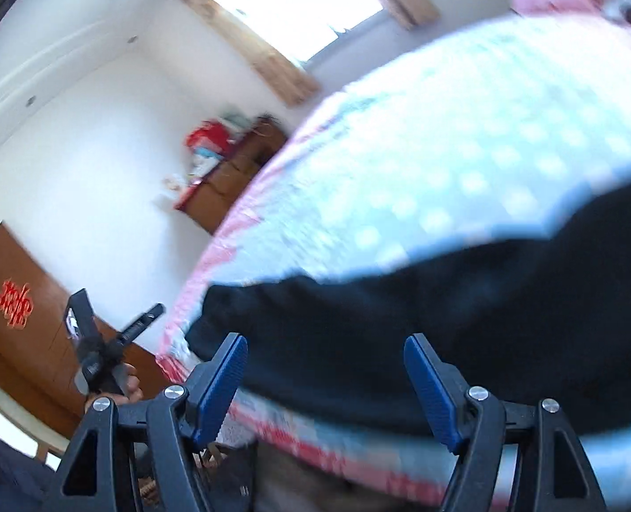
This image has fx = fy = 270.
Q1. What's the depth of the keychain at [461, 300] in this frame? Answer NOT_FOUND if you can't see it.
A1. NOT_FOUND

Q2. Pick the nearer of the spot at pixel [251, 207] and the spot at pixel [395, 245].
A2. the spot at pixel [395, 245]

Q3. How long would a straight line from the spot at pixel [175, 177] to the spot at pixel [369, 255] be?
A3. 231.7 cm

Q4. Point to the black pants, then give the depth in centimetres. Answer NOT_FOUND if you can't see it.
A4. [410, 315], 20.2 cm

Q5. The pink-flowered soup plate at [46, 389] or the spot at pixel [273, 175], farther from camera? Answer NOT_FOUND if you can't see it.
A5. NOT_FOUND

